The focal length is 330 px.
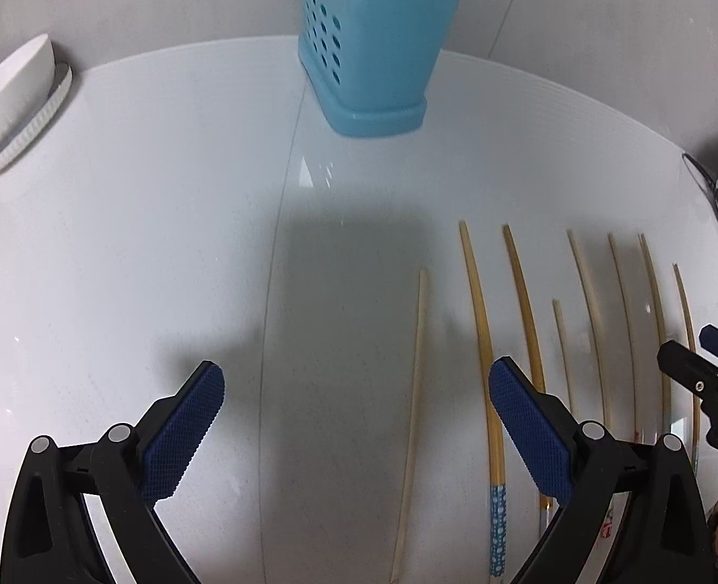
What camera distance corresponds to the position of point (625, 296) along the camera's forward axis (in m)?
0.205

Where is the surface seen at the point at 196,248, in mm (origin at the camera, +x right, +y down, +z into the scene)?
(-98, -25, 180)

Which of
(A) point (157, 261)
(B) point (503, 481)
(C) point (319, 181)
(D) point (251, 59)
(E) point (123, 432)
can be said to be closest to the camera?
(E) point (123, 432)

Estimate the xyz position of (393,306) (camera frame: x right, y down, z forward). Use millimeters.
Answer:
(19, 8, 182)

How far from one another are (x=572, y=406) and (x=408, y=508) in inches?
4.74

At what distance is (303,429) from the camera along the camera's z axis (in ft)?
0.505

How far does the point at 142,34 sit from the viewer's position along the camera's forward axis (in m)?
0.225

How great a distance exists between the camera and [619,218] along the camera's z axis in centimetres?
23.4

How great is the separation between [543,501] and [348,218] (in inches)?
8.53

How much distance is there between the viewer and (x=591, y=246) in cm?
21.6

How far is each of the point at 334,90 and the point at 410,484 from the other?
251 millimetres

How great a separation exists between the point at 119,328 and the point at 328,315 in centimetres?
12.8

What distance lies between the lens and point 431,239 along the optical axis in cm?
19.9

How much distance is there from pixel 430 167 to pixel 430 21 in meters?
0.105

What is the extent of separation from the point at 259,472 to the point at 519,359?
158 mm

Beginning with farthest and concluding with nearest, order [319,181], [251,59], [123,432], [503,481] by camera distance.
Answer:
[251,59] → [319,181] → [503,481] → [123,432]

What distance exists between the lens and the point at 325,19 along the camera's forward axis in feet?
0.540

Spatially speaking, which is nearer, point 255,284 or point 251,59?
point 255,284

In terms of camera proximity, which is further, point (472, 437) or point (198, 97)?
point (198, 97)

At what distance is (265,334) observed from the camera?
0.553ft

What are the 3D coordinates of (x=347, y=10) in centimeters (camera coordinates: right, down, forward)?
(-0.6, -15.7, 13.5)

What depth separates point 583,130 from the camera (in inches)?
10.78
